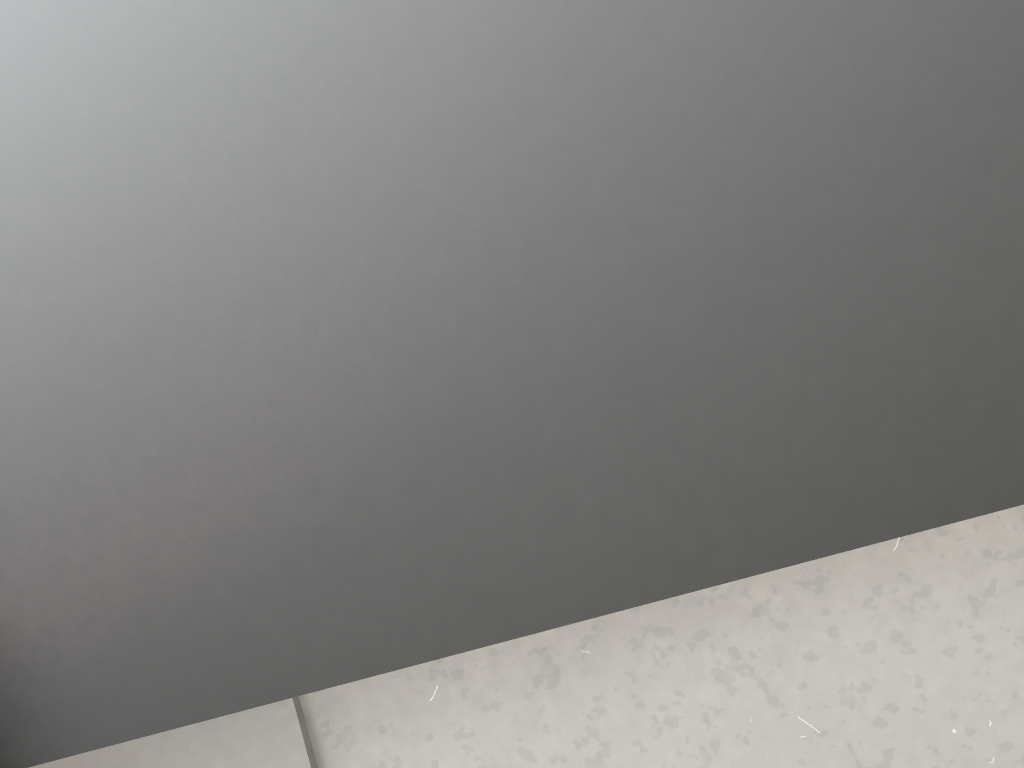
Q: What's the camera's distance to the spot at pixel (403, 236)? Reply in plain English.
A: Looks like 0.528 metres.
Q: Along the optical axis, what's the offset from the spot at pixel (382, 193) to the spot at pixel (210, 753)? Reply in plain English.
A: Around 0.312 metres, I think.
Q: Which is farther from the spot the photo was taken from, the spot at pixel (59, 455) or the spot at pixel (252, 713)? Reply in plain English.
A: The more distant is the spot at pixel (252, 713).
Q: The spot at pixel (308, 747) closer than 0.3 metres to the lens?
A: no
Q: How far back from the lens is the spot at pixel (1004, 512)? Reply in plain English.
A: The camera is 0.875 metres from the spot at pixel (1004, 512).
